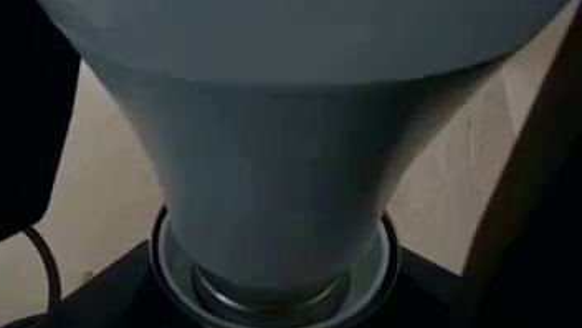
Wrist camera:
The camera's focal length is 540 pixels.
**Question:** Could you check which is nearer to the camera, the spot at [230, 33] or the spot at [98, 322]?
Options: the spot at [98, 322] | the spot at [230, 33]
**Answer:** the spot at [230, 33]

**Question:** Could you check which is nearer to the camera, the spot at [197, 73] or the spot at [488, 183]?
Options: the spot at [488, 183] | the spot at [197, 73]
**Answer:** the spot at [197, 73]

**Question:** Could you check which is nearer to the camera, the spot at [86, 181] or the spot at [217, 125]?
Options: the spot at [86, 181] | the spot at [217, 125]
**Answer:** the spot at [217, 125]

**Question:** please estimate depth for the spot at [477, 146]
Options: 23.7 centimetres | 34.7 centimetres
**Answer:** 23.7 centimetres

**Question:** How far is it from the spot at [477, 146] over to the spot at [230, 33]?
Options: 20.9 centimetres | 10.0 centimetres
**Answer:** 20.9 centimetres

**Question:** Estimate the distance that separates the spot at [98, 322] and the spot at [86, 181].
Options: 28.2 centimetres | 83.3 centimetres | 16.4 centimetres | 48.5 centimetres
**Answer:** 16.4 centimetres

